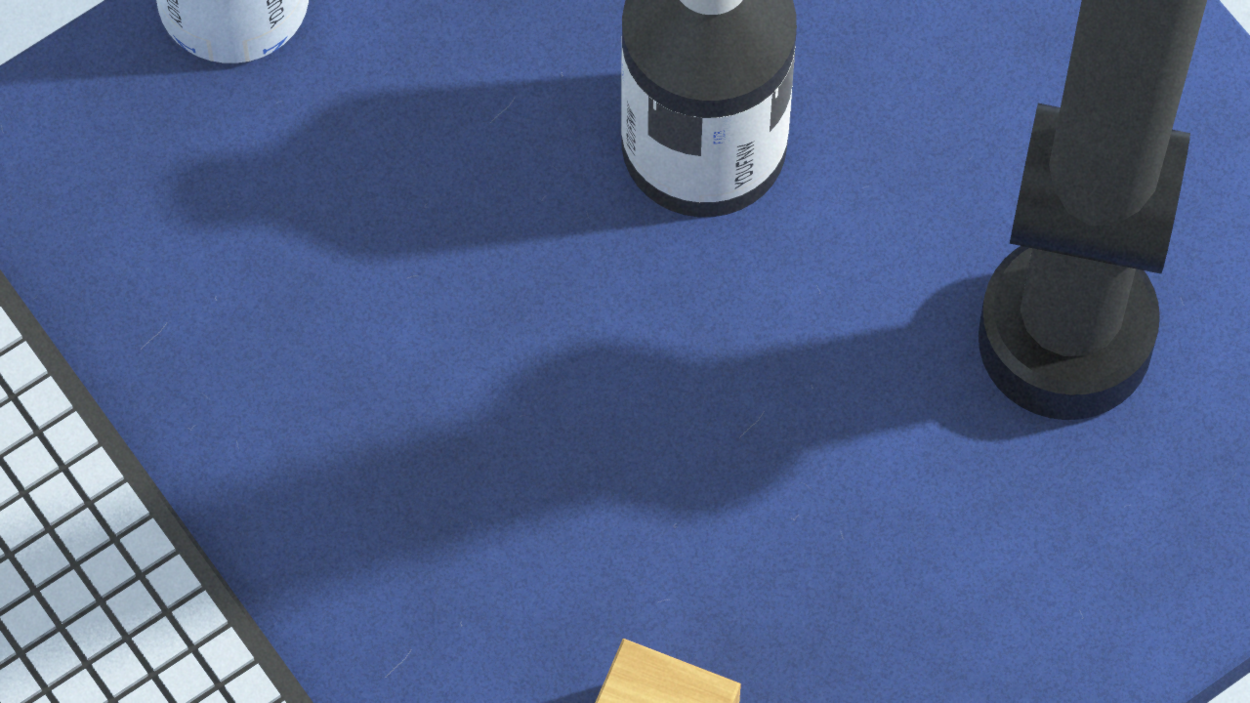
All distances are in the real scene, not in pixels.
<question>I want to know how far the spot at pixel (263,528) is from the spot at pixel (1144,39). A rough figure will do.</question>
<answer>0.5 m.</answer>
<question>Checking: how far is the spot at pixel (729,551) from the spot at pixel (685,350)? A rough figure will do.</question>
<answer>0.1 m.</answer>
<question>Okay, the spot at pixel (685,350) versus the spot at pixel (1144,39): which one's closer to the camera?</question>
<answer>The spot at pixel (1144,39).</answer>
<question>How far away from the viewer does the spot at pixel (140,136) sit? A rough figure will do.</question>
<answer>2.0 m.</answer>
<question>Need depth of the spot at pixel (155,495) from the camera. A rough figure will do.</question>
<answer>1.9 m.</answer>
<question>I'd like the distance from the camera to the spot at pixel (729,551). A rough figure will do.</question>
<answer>1.9 m.</answer>
